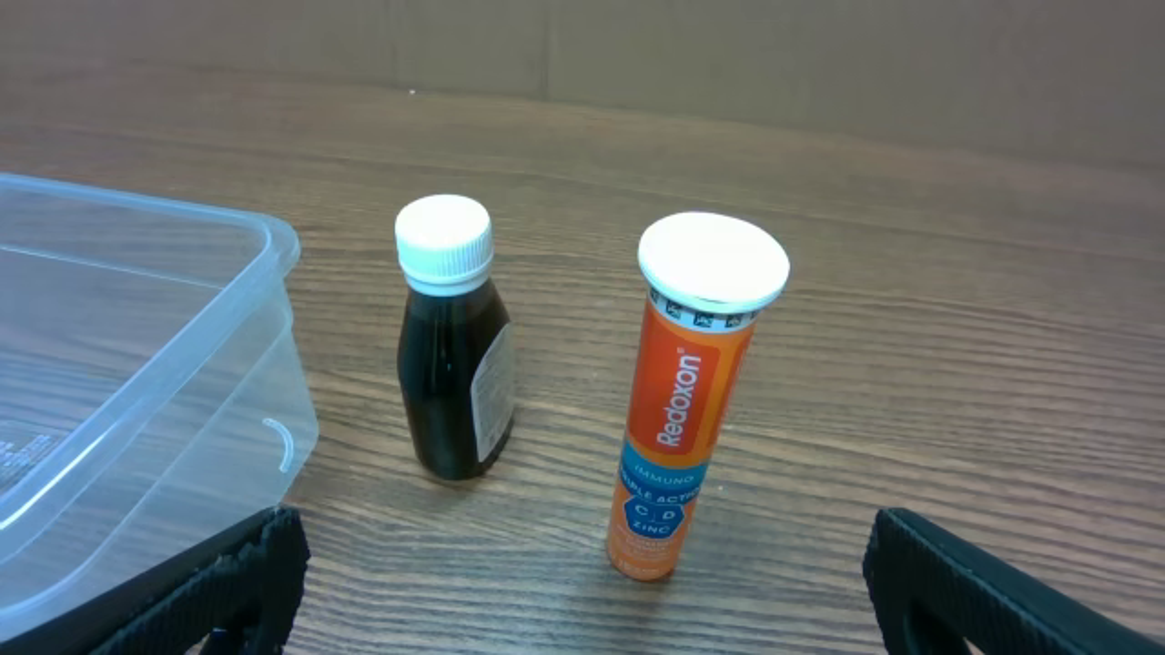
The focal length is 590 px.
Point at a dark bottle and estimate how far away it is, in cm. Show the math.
Position in the image: (455, 353)
Edges: (401, 339), (510, 334)
Size in pixels = √((510 − 401)² + (339 − 334)²) = 109 px
True size ≈ 4.0 cm
Depth = focal length × true size / size in pixels = 590 × 4.0 / 109 = 21.7 cm
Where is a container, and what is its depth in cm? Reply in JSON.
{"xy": [714, 262], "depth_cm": 13.2}
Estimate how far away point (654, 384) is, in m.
0.149
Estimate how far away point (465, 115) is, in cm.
52.9
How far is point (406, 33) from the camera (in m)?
0.546
